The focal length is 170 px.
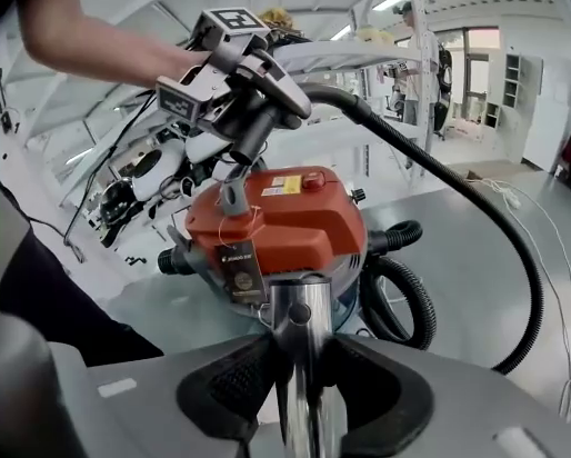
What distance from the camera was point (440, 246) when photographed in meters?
0.53

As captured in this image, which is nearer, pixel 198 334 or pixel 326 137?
pixel 198 334

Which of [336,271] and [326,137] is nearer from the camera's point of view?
[336,271]

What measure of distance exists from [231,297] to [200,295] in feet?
1.87

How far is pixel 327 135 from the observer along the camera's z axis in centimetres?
73.9

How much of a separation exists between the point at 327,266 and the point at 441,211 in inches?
34.40

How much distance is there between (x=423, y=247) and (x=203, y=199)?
76.5 cm

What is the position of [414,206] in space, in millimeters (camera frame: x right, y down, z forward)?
(676, -137, 737)

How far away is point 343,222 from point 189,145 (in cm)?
77.1

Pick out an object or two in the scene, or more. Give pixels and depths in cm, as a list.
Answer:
- chrome wand (299, 339): 8.5 cm
- red vacuum cleaner (282, 222): 21.4 cm

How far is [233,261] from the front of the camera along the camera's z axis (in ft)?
0.68

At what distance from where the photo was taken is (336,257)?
229mm

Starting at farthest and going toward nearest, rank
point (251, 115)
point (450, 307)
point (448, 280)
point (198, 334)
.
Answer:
point (198, 334) > point (448, 280) > point (450, 307) > point (251, 115)

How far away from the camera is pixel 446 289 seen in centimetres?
40.0

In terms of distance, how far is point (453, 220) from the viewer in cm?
59.3

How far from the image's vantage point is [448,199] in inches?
27.87

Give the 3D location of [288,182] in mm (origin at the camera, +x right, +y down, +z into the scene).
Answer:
(4, -73, 263)

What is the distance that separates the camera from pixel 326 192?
0.23 meters
